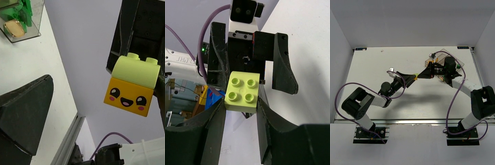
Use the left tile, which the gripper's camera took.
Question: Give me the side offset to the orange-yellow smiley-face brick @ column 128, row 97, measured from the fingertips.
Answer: 1.8 centimeters to the right

